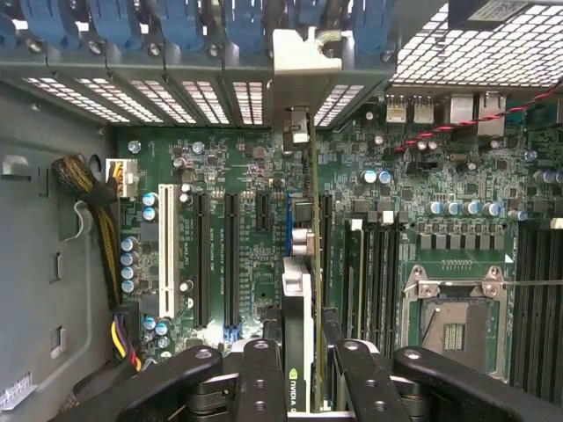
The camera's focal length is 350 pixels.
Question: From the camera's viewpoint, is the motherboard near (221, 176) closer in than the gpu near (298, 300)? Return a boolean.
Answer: False

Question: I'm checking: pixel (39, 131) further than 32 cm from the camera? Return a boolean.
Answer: False

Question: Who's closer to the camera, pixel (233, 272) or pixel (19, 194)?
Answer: Pixel (19, 194).

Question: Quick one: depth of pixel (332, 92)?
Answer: 14.7 cm.

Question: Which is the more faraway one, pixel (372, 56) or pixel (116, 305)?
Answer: Pixel (116, 305).

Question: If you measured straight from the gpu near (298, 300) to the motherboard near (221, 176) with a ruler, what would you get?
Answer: 12.3 cm.

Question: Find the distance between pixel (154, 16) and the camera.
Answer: 11.5 cm.

